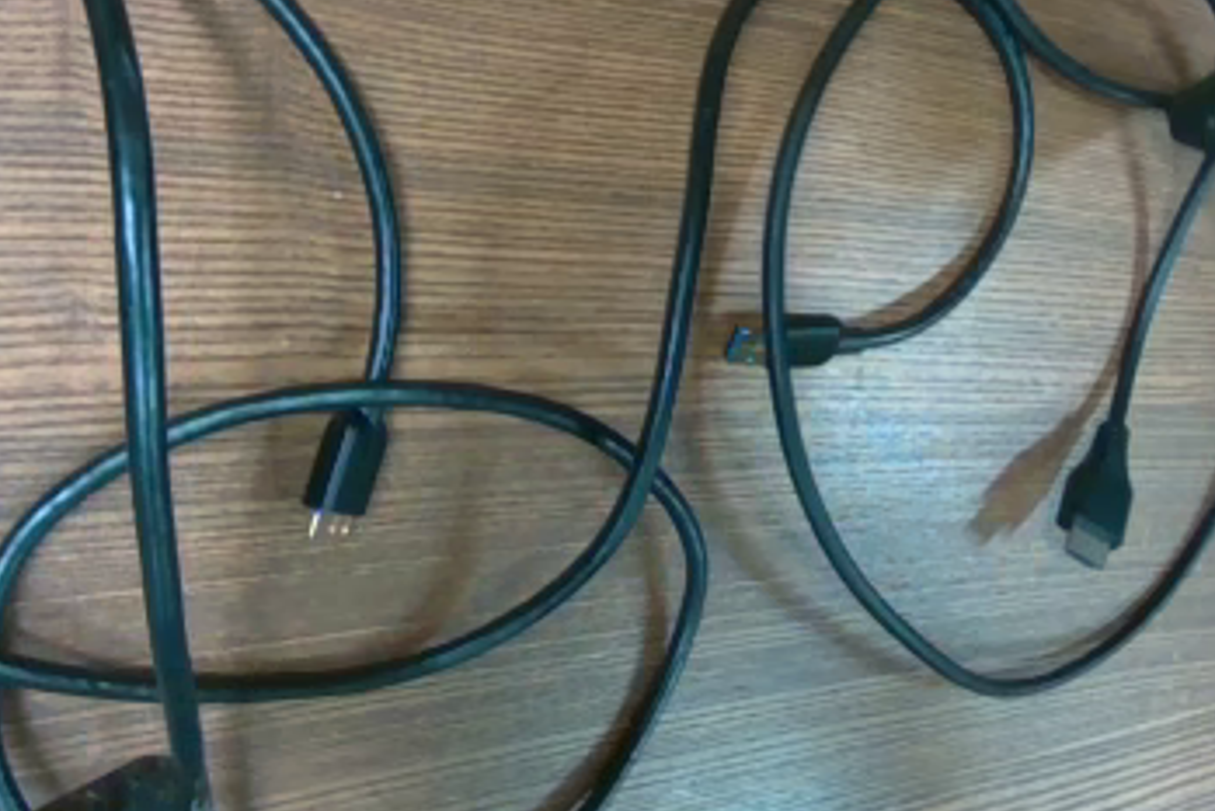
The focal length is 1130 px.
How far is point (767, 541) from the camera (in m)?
0.311
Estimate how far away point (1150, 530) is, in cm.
40.1
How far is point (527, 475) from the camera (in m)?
0.270
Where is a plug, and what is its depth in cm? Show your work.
Location: (1098, 492)
Edge pixels: (1082, 560), (1114, 421)
Size in pixels = sqrt((1114 - 1082)**2 + (560 - 421)**2) = 143 px
True size ~ 4.7 cm
Depth = focal length * true size / size in pixels = 1130 * 4.7 / 143 = 37.1 cm
